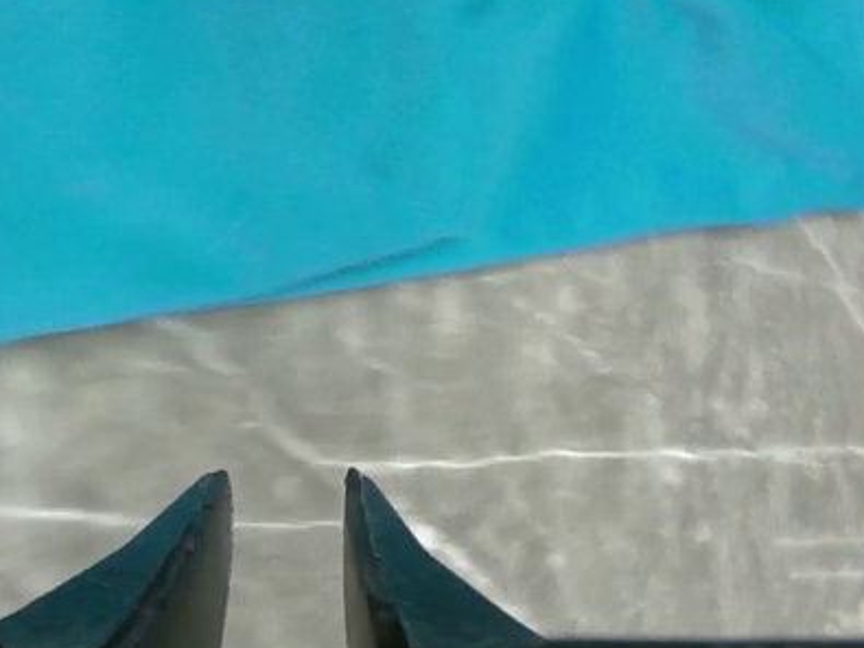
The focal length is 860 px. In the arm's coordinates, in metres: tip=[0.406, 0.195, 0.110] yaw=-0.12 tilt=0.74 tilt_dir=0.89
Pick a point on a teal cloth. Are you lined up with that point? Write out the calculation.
Teal cloth: pixel (3, 103)
Going straight down, the gripper lands at: (139, 371)
Offset right in the image ≈ -0.030 m
Offset up in the image ≈ 0.069 m
Image right, in the arm's axes = (cos(yaw), sin(yaw)) = (cos(-0.12), sin(-0.12)) = (0.993, -0.120)
Image up, in the arm's axes = (-sin(yaw), cos(yaw)) = (0.120, 0.993)
Move = offset right × image right + offset up × image up = -0.030 × (0.993, -0.120) + 0.069 × (0.120, 0.993) = (-0.022, 0.072) m
New position = tip + move = (0.406, 0.195) + (-0.022, 0.072) = (0.384, 0.267) m
Distance to move = √((-0.022)² + 0.072²) = 0.075 m
Lined up (within 0.02 m)? 0.075 ≥ 0.02, so no
